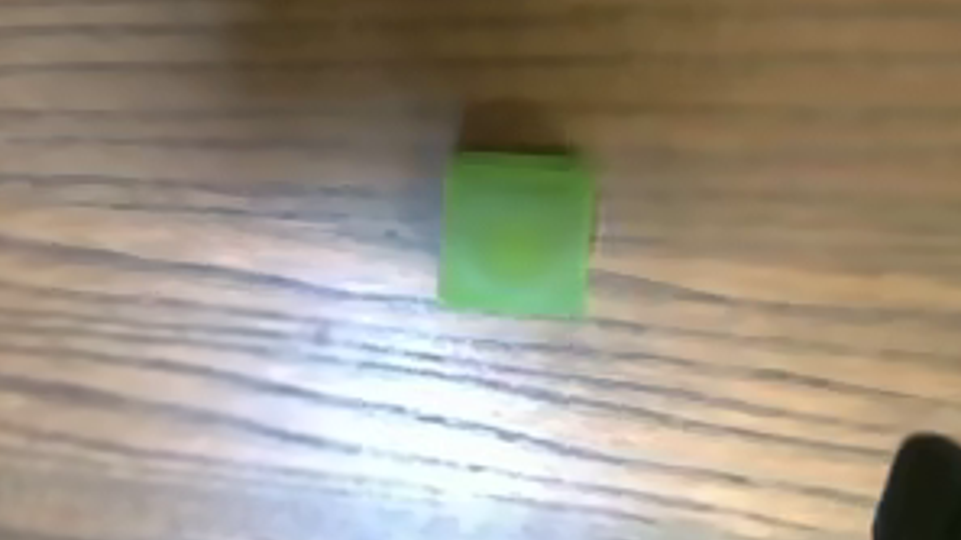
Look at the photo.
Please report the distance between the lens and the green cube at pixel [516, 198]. About 197 millimeters
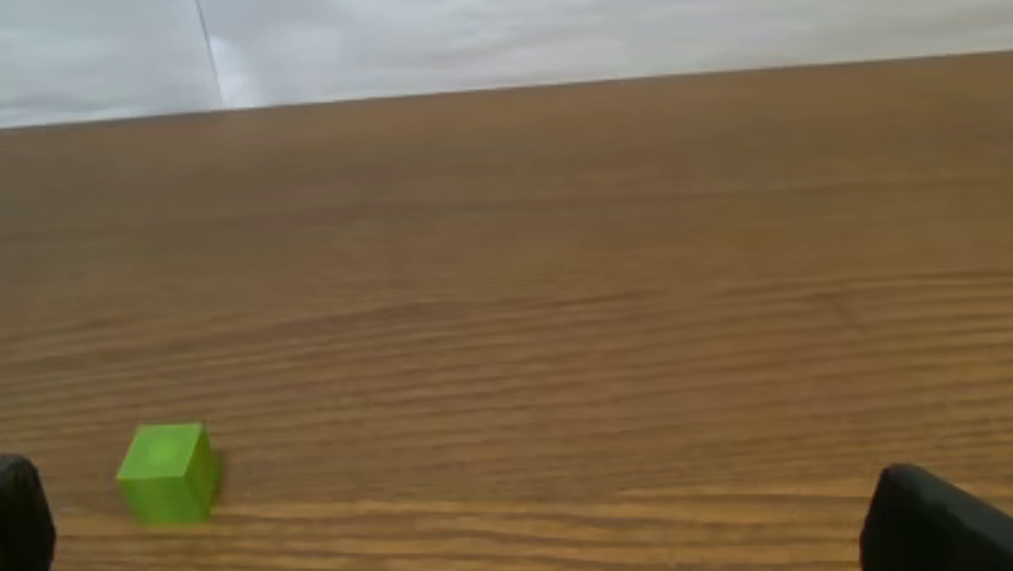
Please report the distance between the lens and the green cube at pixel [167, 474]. About 303 millimeters
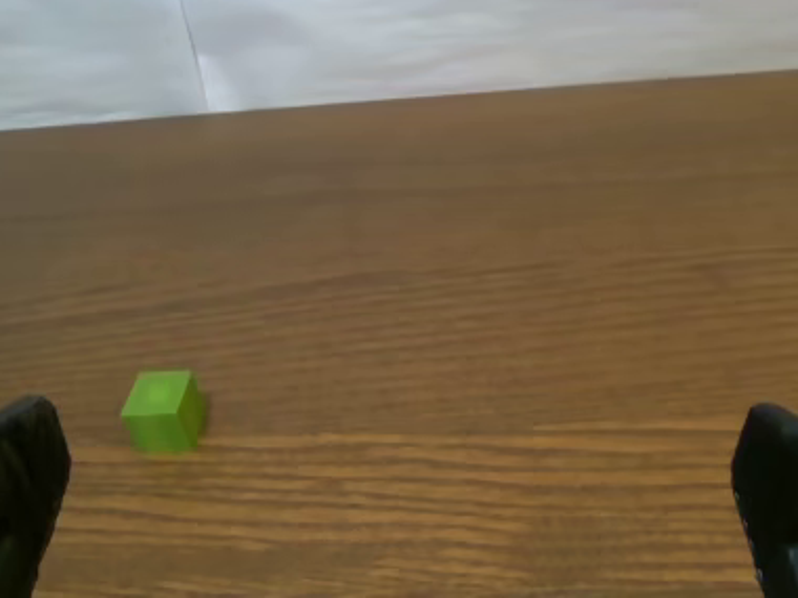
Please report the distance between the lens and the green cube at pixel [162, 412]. About 303 millimeters
